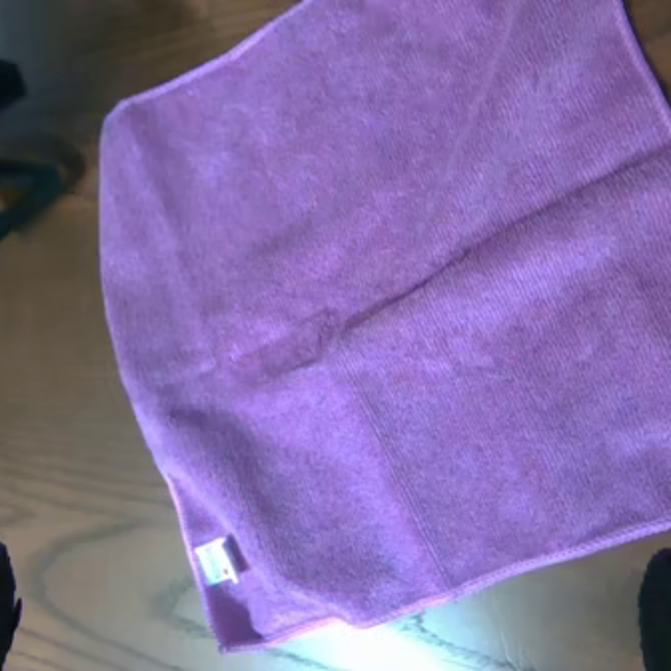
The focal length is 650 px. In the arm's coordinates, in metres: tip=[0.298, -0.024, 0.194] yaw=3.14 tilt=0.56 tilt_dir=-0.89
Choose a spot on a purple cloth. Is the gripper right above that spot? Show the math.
Purple cloth: pixel (468, 378)
Where the gripper would land: (495, 436)
Error right in the image ≈ -0.012 m
Error up in the image ≈ 0.025 m
Image right, in the arm's axes = (cos(yaw), sin(yaw)) = (cos(3.14), sin(3.14)) = (-1.000, 0.002)
Image up, in the arm's axes = (-sin(yaw), cos(yaw)) = (-0.002, -1.000)
Move = error right × image right + error up × image up = -0.012 × (-1.000, 0.002) + 0.025 × (-0.002, -1.000) = (0.012, -0.025) m
Goal = tip + move = (0.298, -0.024) + (0.012, -0.025) = (0.310, -0.049) m
Distance to move = √(0.012² + (-0.025)²) = 0.028 m
Lined up (within 0.02 m)? 0.028 ≥ 0.02, so no
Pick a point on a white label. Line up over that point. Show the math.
White label: pixel (214, 552)
Where the gripper would land: (495, 436)
Error right in the image ≈ -0.143 m
Error up in the image ≈ -0.067 m
Image right, in the arm's axes = (cos(yaw), sin(yaw)) = (cos(3.14), sin(3.14)) = (-1.000, 0.002)
Image up, in the arm's axes = (-sin(yaw), cos(yaw)) = (-0.002, -1.000)
Move = error right × image right + error up × image up = -0.143 × (-1.000, 0.002) + (-0.067) × (-0.002, -1.000) = (0.143, 0.067) m
Goal = tip + move = (0.298, -0.024) + (0.143, 0.067) = (0.441, 0.043) m
Distance to move = √(0.143² + 0.067²) = 0.158 m
Lined up already (within 0.02 m)? 0.158 ≥ 0.02, so no
